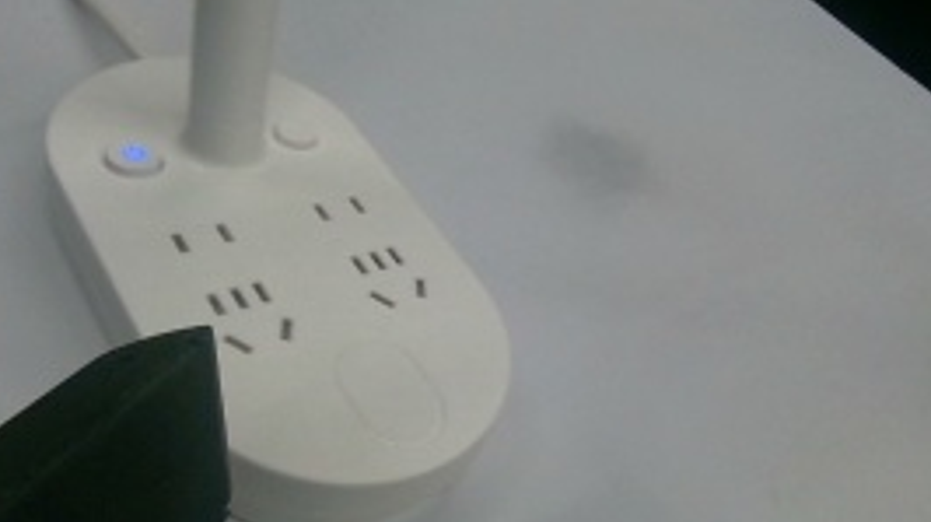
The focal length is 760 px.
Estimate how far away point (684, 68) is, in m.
0.470
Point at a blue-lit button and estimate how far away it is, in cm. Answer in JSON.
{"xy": [138, 155], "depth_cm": 22.4}
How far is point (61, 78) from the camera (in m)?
0.282
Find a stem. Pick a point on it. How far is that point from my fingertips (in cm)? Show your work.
Where the fingertips would meet: at (590, 352), depth ≈ 11.4 cm
Stem: at (243, 1), depth ≈ 20.0 cm
Ahead = object depth − fingertip depth = 20.0 − 11.4 = 8.6 cm
Right of the fingertips ≈ -8.4 cm
Down from the fingertips ≈ -8.7 cm
Distance = √(ahead² + right² + down²) = √(8.6² + (-8.4)² + (-8.7)²) = 14.8 cm
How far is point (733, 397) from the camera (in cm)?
29.4
